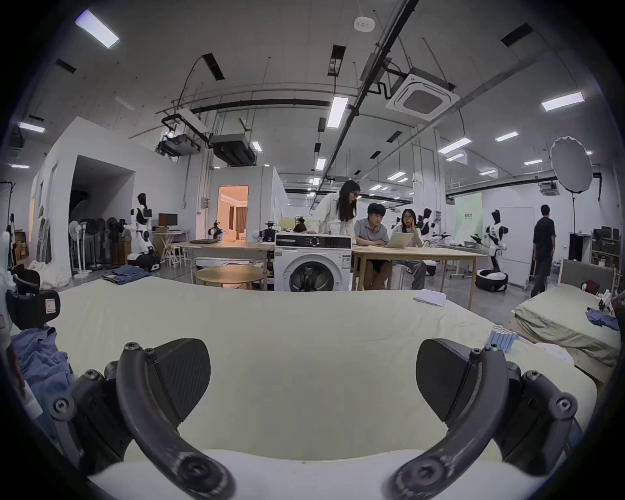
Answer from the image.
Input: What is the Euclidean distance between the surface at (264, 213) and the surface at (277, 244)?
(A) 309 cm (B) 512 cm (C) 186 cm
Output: B
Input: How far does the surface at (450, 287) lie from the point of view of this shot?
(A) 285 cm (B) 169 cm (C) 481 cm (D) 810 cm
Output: A
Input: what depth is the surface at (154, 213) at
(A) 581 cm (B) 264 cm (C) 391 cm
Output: C
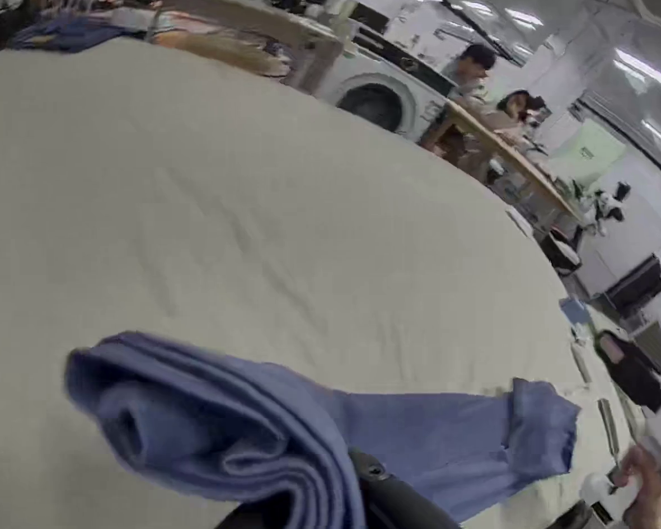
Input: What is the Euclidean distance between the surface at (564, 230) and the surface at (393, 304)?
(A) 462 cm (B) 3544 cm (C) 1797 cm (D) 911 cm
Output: A
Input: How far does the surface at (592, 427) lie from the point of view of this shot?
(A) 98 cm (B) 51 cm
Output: B
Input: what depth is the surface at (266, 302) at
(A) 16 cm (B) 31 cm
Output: B
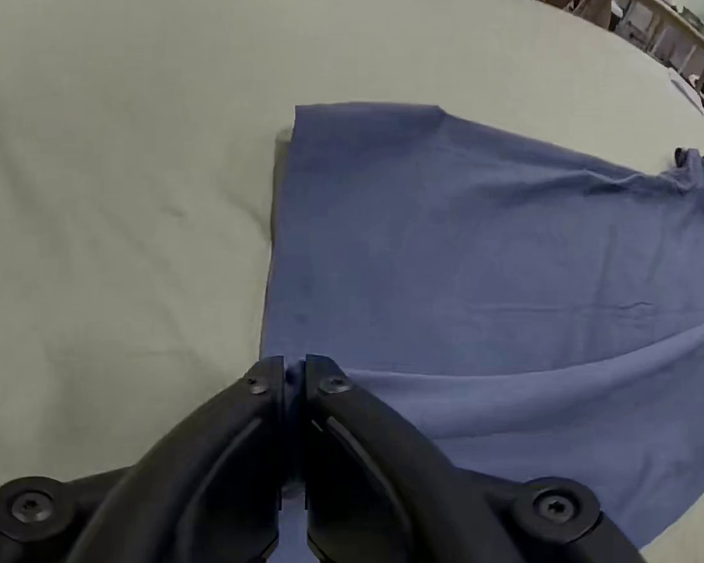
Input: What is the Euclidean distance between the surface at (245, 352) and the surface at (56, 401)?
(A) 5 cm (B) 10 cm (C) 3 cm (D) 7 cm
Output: B
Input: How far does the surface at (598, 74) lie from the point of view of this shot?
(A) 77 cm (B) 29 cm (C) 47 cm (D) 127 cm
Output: C
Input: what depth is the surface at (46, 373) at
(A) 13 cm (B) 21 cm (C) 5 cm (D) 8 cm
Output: A
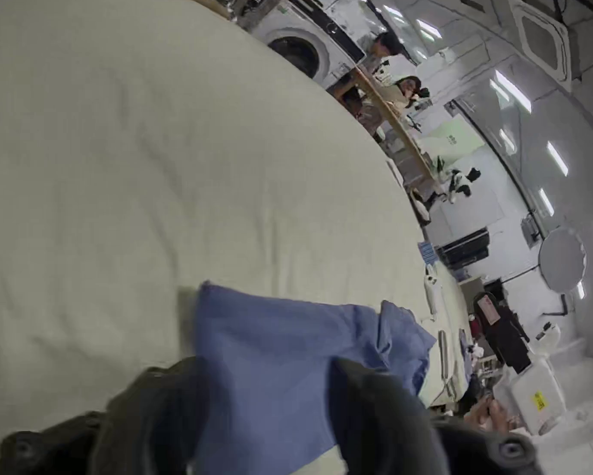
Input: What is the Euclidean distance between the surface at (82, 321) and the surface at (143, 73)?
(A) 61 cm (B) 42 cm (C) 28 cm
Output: C
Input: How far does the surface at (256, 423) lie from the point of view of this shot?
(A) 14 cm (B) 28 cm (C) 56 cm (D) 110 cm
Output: A
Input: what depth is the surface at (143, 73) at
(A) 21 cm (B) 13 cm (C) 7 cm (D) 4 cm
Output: A
